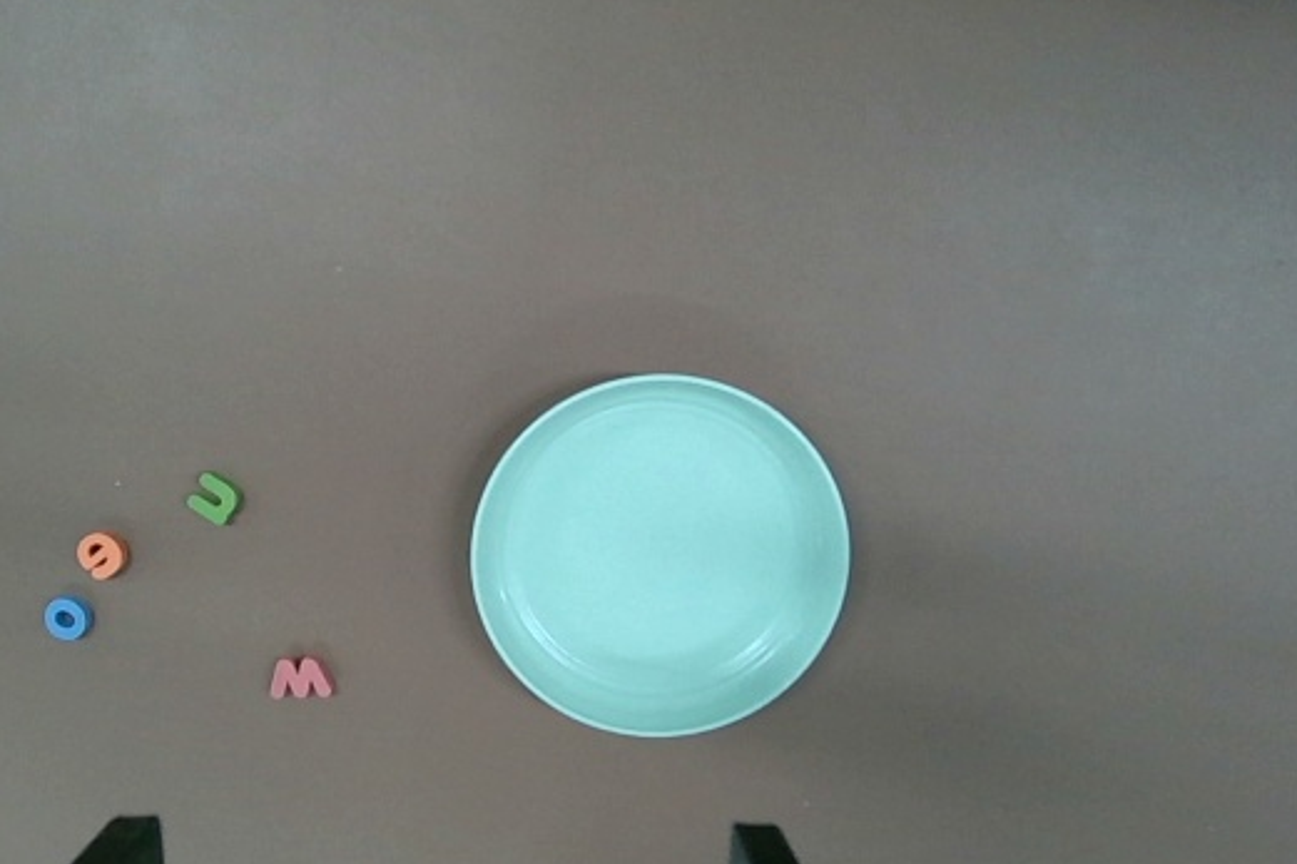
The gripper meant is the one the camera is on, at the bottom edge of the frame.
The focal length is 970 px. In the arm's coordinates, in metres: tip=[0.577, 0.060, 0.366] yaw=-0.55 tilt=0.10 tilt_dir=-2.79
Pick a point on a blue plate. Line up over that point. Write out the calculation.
Blue plate: at (658, 554)
Going straight down, the gripper lands at: (533, 477)
Gap right in the image ≈ 0.067 m
Gap up in the image ≈ -0.043 m
Image right, in the arm's axes = (cos(yaw), sin(yaw)) = (cos(-0.55), sin(-0.55)) = (0.853, -0.523)
Image up, in the arm's axes = (-sin(yaw), cos(yaw)) = (0.523, 0.853)
Move = gap right × image right + gap up × image up = 0.067 × (0.853, -0.523) + (-0.043) × (0.523, 0.853) = (0.035, -0.072) m
Goal = tip + move = (0.577, 0.060) + (0.035, -0.072) = (0.612, -0.012) m
Distance to move = √(0.035² + (-0.072)²) = 0.080 m
Lined up before the move (within 0.02 m)? 0.080 ≥ 0.02, so no
